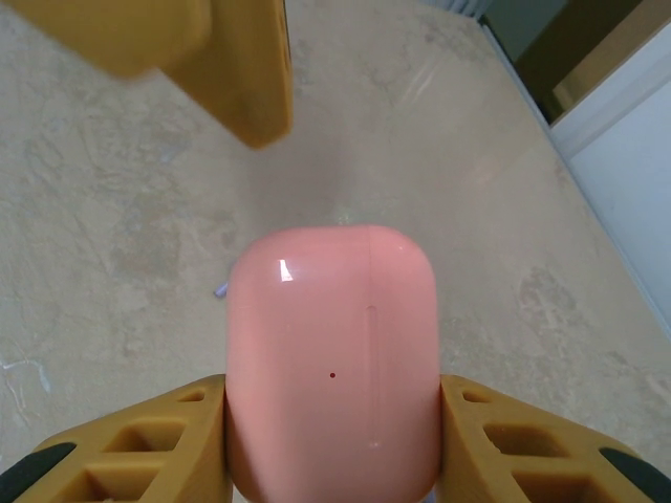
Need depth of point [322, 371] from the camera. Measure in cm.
7.7 centimetres
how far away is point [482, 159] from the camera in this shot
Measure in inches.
18.8 inches
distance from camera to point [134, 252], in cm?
27.0 centimetres
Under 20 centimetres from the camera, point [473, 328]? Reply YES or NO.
NO
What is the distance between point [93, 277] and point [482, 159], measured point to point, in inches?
16.2 inches
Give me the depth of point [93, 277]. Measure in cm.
25.3 centimetres
